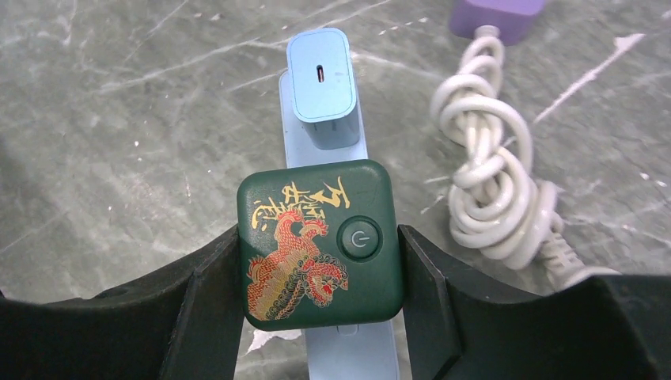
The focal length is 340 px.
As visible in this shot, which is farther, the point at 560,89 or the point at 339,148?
the point at 560,89

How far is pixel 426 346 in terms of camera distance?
9.7 centimetres

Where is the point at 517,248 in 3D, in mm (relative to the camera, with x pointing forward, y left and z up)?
(170, -87, -30)

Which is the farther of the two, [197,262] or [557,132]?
[557,132]

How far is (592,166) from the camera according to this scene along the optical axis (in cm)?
21.6

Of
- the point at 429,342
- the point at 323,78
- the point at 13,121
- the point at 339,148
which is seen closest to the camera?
the point at 429,342

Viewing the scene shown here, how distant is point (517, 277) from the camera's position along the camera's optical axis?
0.205m

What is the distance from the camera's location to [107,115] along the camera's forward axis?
0.228m

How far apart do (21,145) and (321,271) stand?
0.791ft

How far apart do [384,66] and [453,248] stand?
126 mm

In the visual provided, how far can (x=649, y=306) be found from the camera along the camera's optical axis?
1.28 inches

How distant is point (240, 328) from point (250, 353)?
0.298ft

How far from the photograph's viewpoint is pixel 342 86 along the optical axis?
0.143 metres

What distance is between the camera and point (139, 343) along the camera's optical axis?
0.063m

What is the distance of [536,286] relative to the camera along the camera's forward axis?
8.03 inches

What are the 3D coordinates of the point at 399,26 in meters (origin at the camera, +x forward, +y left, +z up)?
(0.235, -0.040, 0.111)

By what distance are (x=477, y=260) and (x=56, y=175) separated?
274mm
